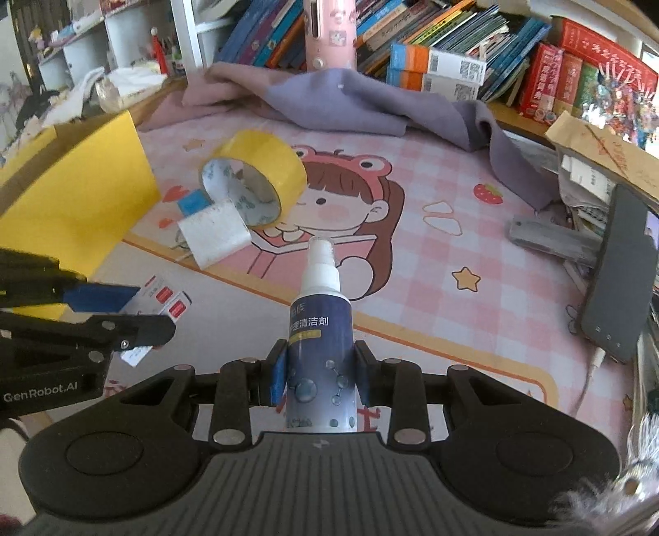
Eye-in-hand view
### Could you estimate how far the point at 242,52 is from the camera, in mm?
about 513 millimetres

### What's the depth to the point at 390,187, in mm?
about 311 millimetres

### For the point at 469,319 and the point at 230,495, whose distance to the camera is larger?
the point at 469,319

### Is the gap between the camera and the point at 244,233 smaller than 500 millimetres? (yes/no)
yes

